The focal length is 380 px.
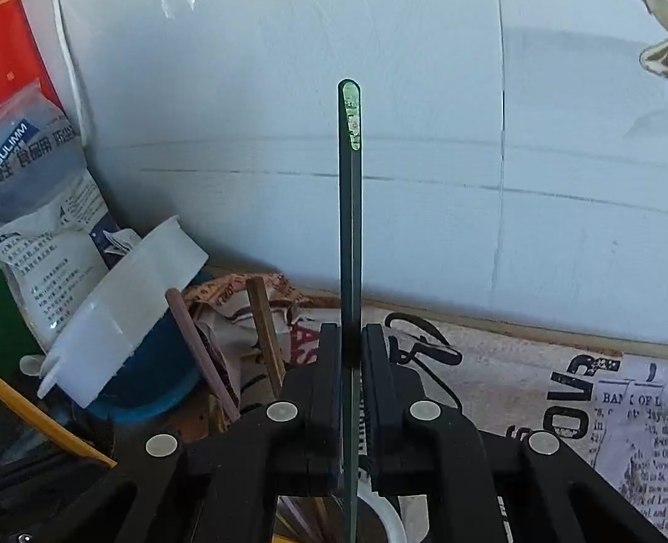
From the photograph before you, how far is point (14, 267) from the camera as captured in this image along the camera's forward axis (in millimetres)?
207

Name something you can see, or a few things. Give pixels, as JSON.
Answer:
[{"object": "dark green chopstick", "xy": [349, 217]}]

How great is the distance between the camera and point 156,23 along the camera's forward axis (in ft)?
0.670

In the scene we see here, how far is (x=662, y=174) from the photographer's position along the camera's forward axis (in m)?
0.145

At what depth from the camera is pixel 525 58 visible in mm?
143

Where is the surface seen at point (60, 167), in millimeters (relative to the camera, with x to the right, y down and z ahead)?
(-241, -86, 264)

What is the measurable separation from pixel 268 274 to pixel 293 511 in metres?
0.209

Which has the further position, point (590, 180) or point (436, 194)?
point (436, 194)

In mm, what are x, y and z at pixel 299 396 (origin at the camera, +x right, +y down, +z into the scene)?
(-8, 30, 88)

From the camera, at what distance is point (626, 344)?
0.231 m

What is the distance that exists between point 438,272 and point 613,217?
0.434 feet

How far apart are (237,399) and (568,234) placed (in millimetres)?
270

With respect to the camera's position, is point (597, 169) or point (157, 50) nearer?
point (597, 169)

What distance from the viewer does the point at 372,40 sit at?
17.0 cm

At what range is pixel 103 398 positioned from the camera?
292mm

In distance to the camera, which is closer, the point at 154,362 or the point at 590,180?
the point at 590,180

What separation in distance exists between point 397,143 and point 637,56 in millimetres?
145

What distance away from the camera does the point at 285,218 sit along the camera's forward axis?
0.302 meters
